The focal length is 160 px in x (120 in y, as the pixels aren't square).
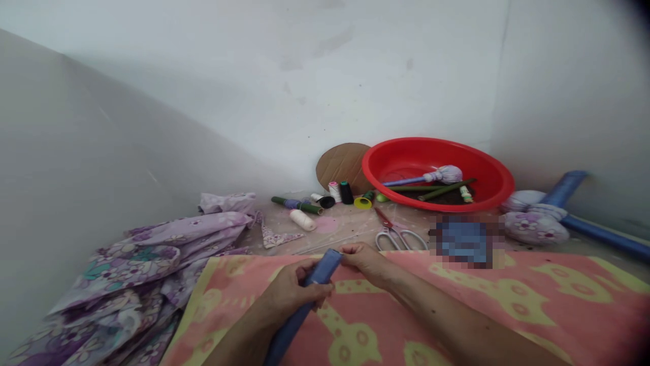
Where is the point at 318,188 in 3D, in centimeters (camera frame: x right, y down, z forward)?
(-0.2, 4.5, 73.3)

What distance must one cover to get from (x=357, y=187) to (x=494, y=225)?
40.6cm

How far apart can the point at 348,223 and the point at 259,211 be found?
373 mm

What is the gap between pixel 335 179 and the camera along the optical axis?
25.21 inches

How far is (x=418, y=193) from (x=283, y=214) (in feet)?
1.648

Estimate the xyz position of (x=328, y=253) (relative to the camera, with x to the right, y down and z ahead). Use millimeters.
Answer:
(14, 147, 244)

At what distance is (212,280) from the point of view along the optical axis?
0.341m

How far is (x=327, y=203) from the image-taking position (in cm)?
62.4

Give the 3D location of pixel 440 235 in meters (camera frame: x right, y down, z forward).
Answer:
(0.267, 0.159, 0.352)

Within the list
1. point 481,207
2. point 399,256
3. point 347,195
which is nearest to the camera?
point 399,256

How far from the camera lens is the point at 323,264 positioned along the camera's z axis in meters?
0.236

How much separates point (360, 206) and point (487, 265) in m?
0.329

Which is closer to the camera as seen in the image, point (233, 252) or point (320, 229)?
point (233, 252)

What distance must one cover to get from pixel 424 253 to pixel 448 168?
38.1 cm

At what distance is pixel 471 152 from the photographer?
1.641ft

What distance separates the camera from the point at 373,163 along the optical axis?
55.7 centimetres

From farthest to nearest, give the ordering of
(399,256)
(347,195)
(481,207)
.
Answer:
(347,195)
(481,207)
(399,256)

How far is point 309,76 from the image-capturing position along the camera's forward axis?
76.6 centimetres

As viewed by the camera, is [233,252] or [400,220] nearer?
[233,252]

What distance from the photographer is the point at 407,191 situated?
1.787ft

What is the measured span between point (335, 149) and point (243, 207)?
0.418m

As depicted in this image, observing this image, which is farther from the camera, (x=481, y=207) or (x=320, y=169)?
(x=320, y=169)

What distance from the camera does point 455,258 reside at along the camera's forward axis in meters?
0.347
